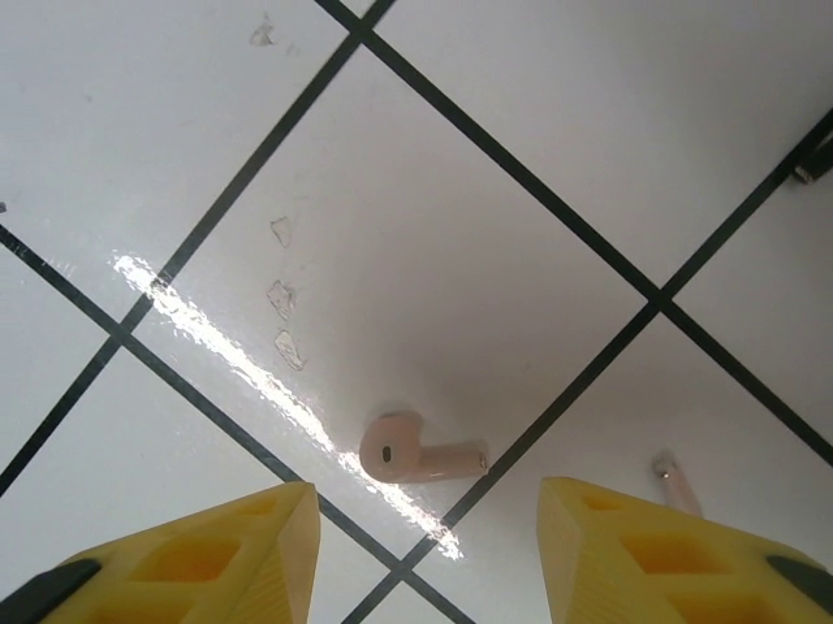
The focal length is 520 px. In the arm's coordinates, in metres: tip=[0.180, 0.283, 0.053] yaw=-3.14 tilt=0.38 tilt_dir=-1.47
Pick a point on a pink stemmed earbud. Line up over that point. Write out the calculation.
Pink stemmed earbud: pixel (417, 453)
Where the gripper would land: (432, 434)
Gap right in the picture ≈ -0.004 m
Gap up in the picture ≈ -0.005 m
Picture right, in the arm's axes = (cos(yaw), sin(yaw)) = (cos(-3.14), sin(-3.14)) = (-1.000, -0.002)
Picture up, in the arm's axes = (-sin(yaw), cos(yaw)) = (0.002, -1.000)
Move = gap right * picture right + gap up * picture up = -0.004 * (-1.000, -0.002) + (-0.005) * (0.002, -1.000) = (0.004, 0.005) m
Target = tip + move = (0.180, 0.283) + (0.004, 0.005) = (0.184, 0.288) m
Length of the move = sqrt(0.004^2 + 0.005^2) = 0.006 m
Lined up before moving (within 0.02 m)? 0.006 < 0.02, so yes
